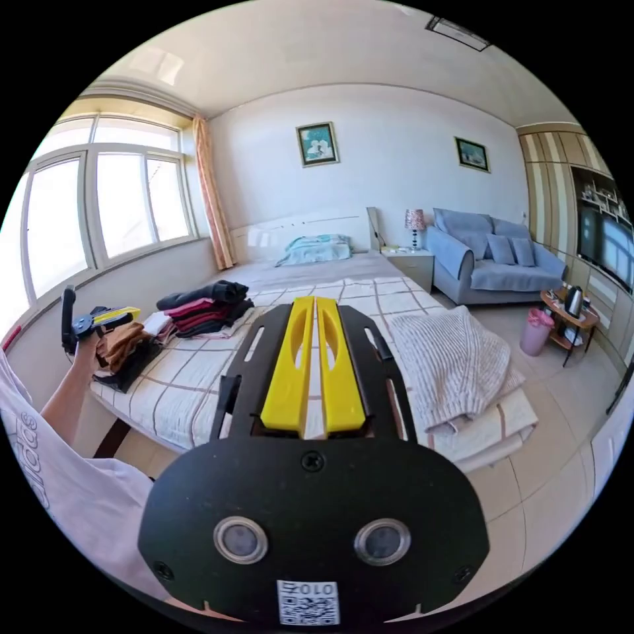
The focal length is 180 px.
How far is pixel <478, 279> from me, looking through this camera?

51.7 inches or so.

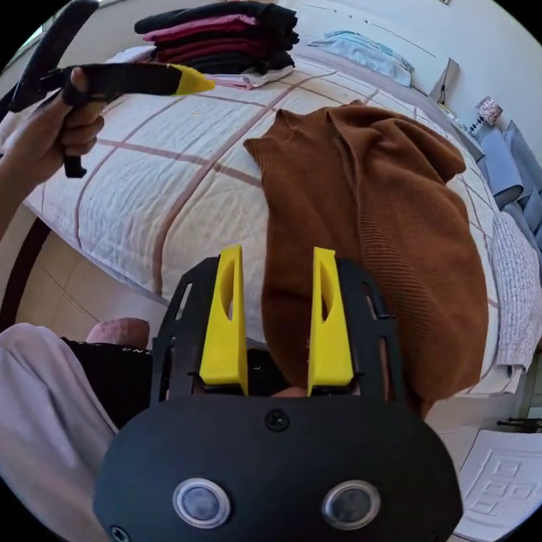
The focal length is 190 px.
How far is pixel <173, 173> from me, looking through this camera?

8.4 inches or so.

